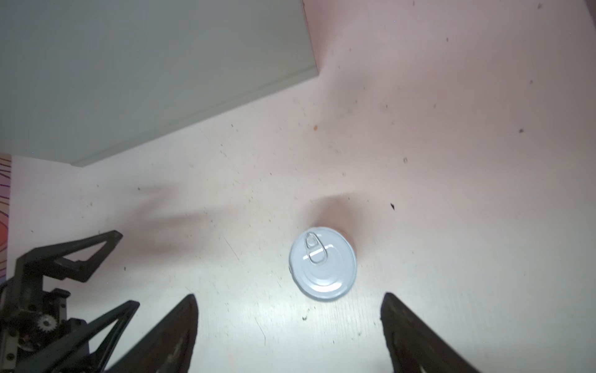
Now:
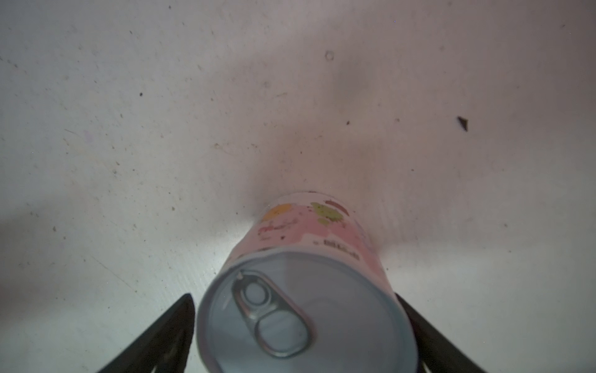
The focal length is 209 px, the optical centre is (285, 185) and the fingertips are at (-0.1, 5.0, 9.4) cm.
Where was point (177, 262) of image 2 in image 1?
[264, 247]
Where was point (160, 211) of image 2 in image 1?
[263, 221]
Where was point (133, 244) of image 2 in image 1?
[246, 234]
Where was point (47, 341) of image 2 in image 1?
[178, 281]
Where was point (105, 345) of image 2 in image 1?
[209, 289]
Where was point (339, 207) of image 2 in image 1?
[343, 230]
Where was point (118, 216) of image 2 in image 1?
[243, 220]
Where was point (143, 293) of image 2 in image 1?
[242, 260]
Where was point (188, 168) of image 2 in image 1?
[281, 204]
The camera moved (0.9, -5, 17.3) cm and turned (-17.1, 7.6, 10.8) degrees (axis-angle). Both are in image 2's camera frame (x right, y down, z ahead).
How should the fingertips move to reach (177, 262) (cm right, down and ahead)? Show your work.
Match in image 1: (264, 247)
Lens distortion: small
Corrected for the turn = (264, 247) rotated by (17.1, -7.6, -10.8) degrees = (243, 189)
Parallax in y = 189 - 262 = -73 px
Pixels from centre = 189 - 185 = 4 px
Depth = (focal length * move down - pixels from centre * move ahead) / parallax = (209 * (-5) - 4 * 17.3) / (-73) = (-1045 - 69.2) / (-73) = -1114.2 / (-73) = 15.3 cm
Right of the camera ≈ -7.9 cm
Down from the camera ≈ 5.2 cm
From the fingertips = (right, down, depth) - fingertips = (-7.9, 5.2, 15.3) - (-0.1, 5.0, 9.4) = (-7.8, 0.2, 5.9) cm
Between the fingers? no
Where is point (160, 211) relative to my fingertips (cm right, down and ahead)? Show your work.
Match in image 1: (263, 221)
Lens distortion: small
Corrected for the turn = (263, 221) rotated by (17.1, -7.6, -10.8) degrees = (236, 165)
Parallax in x = 236 - 160 = 76 px
Pixels from centre = 236 - 285 = -49 px
Depth = (focal length * move right - pixels from centre * move ahead) / parallax = (209 * 0.9 - (-49) * 17.3) / 76 = (188.1 - (-847.7)) / 76 = 1035.8 / 76 = 13.6 cm
Right of the camera = (x - centre x) * depth / focal length = (160 - 285) * 13.6 / 209 = -8.1 cm
Down from the camera = (y - centre y) * depth / focal length = (211 - 185) * 13.6 / 209 = 1.7 cm
From the fingertips = (right, down, depth) - fingertips = (-8.1, 1.7, 13.6) - (-0.1, 5.0, 9.4) = (-8.0, -3.3, 4.2) cm
Between the fingers? no
